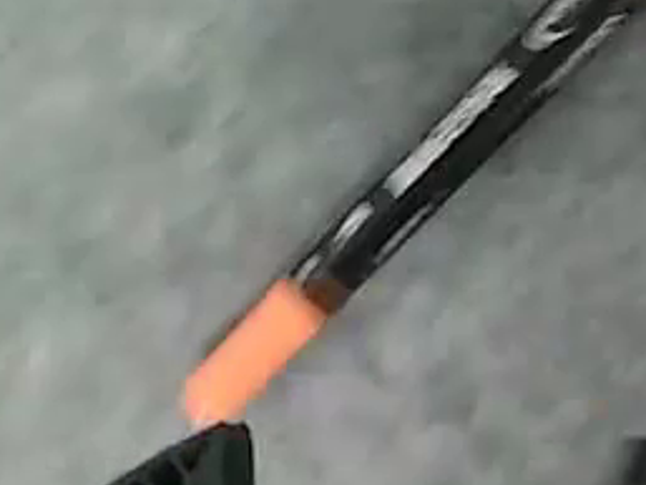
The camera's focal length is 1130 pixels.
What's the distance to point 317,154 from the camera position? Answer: about 19.8 cm
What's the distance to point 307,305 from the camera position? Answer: about 19.4 cm
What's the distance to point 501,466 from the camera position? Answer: about 19.0 cm
